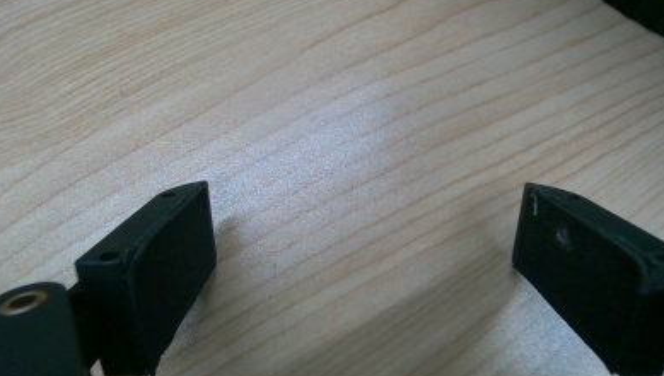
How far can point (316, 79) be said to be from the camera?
121 millimetres

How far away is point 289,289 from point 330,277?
11 millimetres

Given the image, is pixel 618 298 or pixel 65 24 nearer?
pixel 618 298

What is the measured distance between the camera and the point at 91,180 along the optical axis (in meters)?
0.11

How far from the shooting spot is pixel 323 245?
0.10 m

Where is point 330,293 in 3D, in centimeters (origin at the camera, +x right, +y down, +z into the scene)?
(-0.1, 2.8, 9.9)

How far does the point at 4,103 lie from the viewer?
4.51 inches

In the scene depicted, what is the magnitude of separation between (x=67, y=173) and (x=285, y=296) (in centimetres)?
7.4

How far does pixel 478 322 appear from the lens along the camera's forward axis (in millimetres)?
98

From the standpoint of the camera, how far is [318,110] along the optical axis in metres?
0.12

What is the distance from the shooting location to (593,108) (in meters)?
0.12

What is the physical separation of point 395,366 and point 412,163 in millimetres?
56

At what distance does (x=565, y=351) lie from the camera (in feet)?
0.32

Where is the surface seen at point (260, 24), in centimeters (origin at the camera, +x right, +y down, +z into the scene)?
(-2.5, -5.7, 12.8)

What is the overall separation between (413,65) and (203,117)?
0.233 feet

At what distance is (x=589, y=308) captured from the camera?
70 mm

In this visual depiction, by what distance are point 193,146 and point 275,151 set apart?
25 millimetres

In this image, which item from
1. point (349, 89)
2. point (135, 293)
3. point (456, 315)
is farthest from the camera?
point (349, 89)

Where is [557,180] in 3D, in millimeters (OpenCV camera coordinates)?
(68, -2, 112)

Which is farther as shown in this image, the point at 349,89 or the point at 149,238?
the point at 349,89

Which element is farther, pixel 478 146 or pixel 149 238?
pixel 478 146

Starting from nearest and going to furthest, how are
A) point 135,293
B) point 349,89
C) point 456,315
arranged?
point 135,293, point 456,315, point 349,89

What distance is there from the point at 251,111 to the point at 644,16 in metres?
0.14
